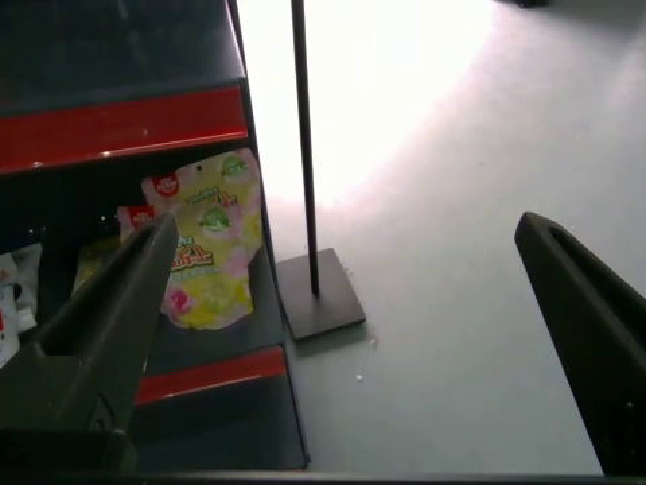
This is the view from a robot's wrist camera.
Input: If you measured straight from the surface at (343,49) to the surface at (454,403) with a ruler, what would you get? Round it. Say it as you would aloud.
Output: One hundred eighty-six centimetres.
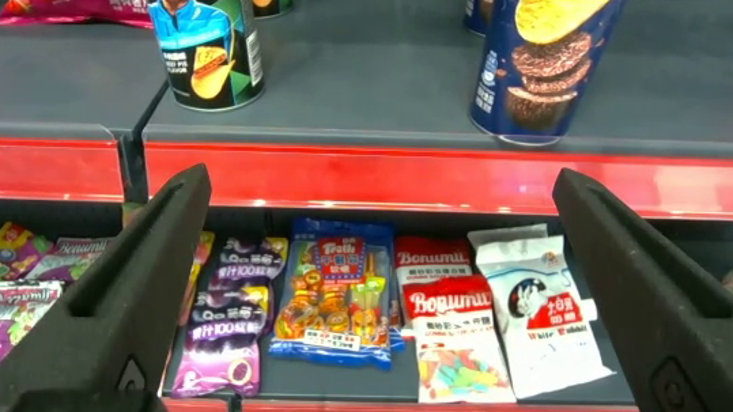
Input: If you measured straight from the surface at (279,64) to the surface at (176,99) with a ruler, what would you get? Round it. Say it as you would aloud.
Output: Nine centimetres.
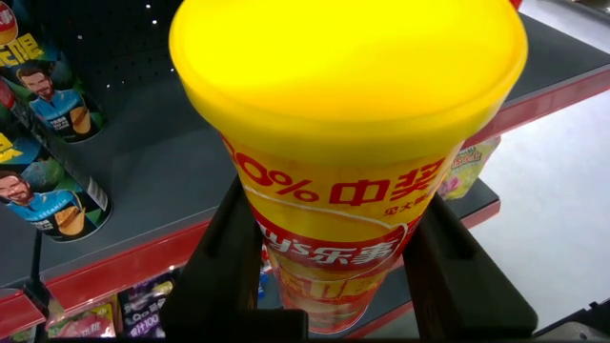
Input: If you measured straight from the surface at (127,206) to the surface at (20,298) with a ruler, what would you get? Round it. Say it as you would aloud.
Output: Twelve centimetres.
